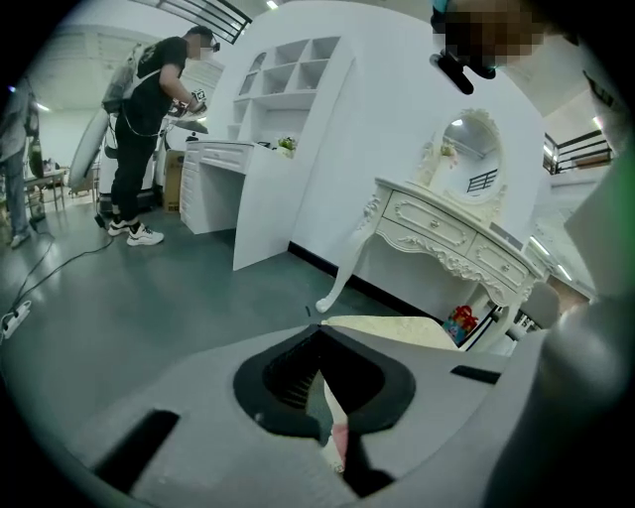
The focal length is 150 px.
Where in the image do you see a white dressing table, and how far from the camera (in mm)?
(456, 233), 475 mm

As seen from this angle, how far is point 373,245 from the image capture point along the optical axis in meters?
1.050

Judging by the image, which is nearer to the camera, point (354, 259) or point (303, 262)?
point (354, 259)

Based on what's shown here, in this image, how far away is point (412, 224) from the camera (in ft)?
1.749

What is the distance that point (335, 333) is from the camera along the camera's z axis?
9.0 centimetres

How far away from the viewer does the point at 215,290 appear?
0.704m

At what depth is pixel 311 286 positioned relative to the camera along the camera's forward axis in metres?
1.024

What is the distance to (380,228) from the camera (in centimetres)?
61.3

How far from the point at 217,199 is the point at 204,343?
111.3 centimetres

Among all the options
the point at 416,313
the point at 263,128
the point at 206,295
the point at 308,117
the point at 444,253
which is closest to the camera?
the point at 444,253

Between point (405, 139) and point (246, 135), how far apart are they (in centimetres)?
132.8

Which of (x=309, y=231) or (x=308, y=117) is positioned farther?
(x=309, y=231)

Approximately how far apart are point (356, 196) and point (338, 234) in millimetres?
310

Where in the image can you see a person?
(150, 120)

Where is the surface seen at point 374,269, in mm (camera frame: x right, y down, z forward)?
(427, 138, 1084)

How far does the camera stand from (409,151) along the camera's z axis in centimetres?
78.6

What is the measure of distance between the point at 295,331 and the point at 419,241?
24.47 inches

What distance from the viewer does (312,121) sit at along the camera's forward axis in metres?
0.816

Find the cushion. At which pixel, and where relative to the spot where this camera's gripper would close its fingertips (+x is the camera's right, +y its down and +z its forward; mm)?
(392, 332), offset (141, 111, 150)

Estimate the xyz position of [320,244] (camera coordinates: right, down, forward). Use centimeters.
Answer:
(2.5, -5.5, 122.7)
